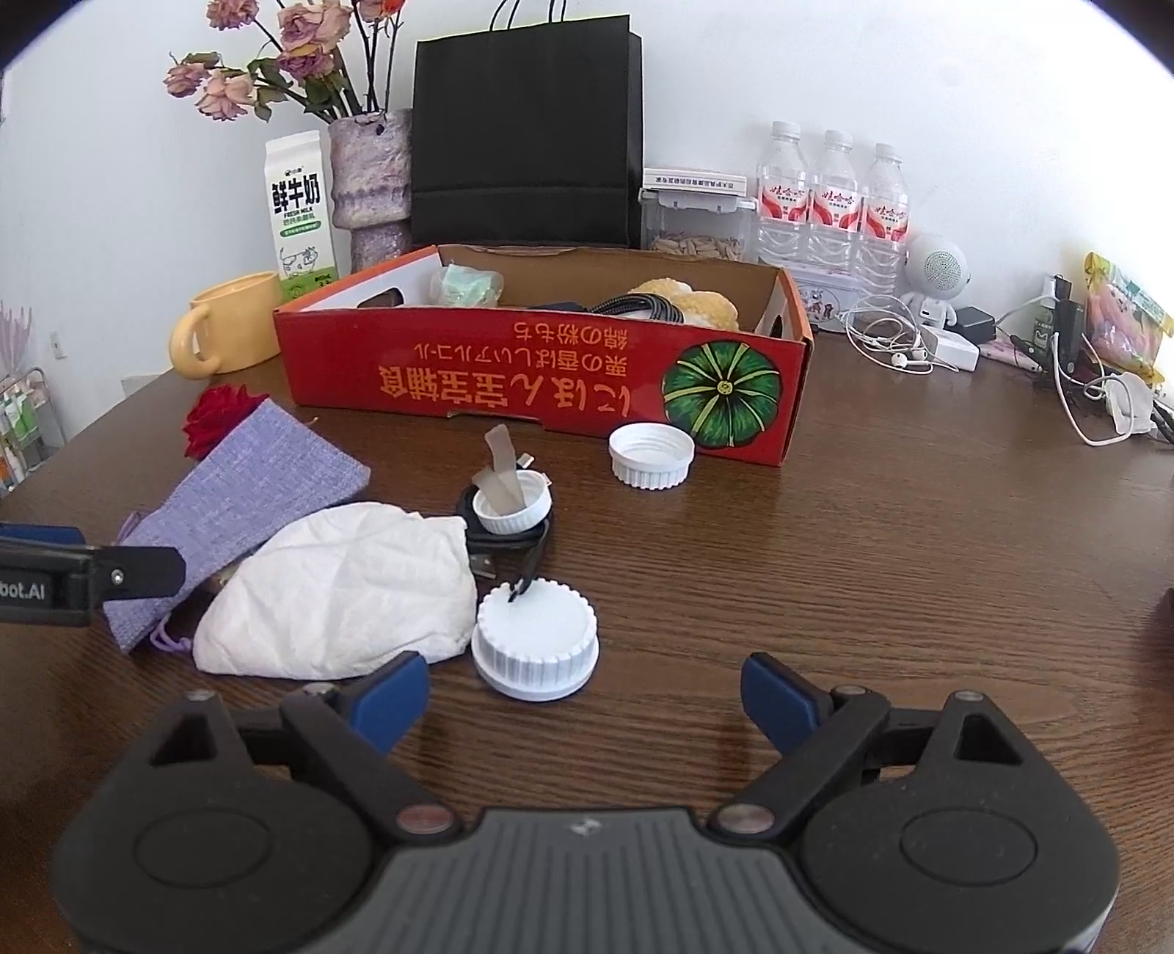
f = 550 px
Q1. If you slide a sheet of paper up over the printed photo from its bottom edge, which of the purple cloth pouch or the white cap seen at (536,647) gets hidden first?
A1. the white cap

Q2. If this photo were rotated 180 degrees, which side of the purple cloth pouch would the green pumpkin be on: left or right?
A2. left

Q3. Under the convention that brightness falls off with distance from the lens in a depth image, which object shows up more dimly, the white cap seen at (536,647) or the purple cloth pouch?
A3. the purple cloth pouch

Q4. If an ultrasonic sensor beside the lens pinged both, which echo would return first: the white cap seen at (536,647) or the purple cloth pouch?
A4. the white cap

Q5. If one arm comes in from the left edge of the photo and another from the right, which arm is nearer to the purple cloth pouch, left or right?
A5. left

Q6. To bring the green pumpkin toward the white cap seen at (536,647), should the gripper drag it leftward in the image?
A6. yes

